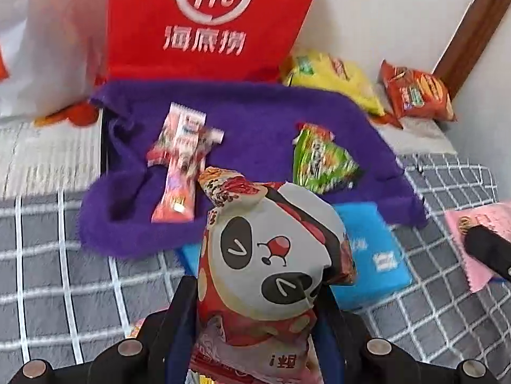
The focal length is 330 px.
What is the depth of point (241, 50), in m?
0.368
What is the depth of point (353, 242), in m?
0.256
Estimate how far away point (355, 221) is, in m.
0.271
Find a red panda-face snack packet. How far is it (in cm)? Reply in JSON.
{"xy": [270, 258], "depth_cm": 9.2}
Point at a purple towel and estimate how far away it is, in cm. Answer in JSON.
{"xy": [259, 119], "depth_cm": 41.1}
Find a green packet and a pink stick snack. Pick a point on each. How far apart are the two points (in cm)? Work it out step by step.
Green packet: pixel (320, 162), depth ≈ 34.2 cm
Pink stick snack: pixel (182, 162), depth ≈ 28.5 cm
Gap across the image ≈ 13.5 cm
Depth gap = 34.2 - 28.5 = 5.7 cm
Distance = √(gap across the image² + depth gap²) = √(13.5² + 5.7²) = 14.7 cm
